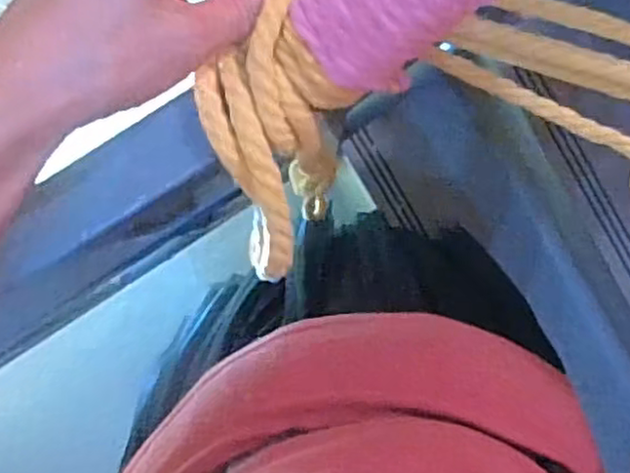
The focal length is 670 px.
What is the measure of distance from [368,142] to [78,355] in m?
0.684

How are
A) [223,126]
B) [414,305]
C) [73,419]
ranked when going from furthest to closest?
[73,419], [414,305], [223,126]

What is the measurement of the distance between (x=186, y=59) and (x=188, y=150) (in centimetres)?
6.7

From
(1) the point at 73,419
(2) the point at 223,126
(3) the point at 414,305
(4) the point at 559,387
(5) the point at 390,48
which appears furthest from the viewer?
(1) the point at 73,419

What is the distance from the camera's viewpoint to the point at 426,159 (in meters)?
1.168

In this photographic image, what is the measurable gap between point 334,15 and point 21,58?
12.4cm

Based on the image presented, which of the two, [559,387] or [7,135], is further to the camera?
[559,387]

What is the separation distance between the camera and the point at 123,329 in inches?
53.67

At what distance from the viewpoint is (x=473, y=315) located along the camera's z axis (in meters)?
0.958

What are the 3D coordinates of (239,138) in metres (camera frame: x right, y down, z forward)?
(-0.034, -0.046, 0.334)

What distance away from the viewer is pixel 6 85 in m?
0.269

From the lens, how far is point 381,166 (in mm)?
1148

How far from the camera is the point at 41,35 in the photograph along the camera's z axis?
0.889 feet

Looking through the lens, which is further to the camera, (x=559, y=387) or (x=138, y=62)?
(x=559, y=387)

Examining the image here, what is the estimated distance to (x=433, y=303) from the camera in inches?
38.37

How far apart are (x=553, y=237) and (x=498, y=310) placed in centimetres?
26.9

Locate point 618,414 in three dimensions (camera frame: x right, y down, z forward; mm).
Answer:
(574, 338, 1186)

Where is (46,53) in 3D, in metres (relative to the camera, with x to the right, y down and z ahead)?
(-0.096, -0.067, 0.271)

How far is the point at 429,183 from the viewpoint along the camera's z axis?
117.6 cm

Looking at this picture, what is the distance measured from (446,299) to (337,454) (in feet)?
2.177

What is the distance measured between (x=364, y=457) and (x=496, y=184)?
2.911 ft

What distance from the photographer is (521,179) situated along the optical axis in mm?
1123
